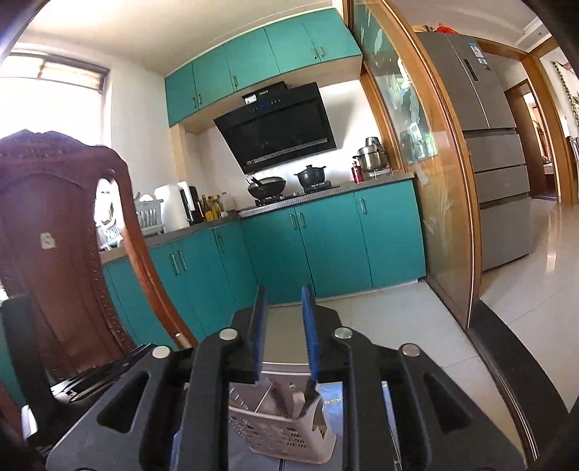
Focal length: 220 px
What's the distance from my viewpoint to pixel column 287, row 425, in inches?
6.6 inches
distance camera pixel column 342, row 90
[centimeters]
175.3 centimeters
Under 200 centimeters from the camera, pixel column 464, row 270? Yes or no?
yes
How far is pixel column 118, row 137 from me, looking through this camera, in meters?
1.148 meters
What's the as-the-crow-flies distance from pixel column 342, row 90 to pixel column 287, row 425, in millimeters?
2291 millimeters
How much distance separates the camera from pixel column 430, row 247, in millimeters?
1268 millimeters
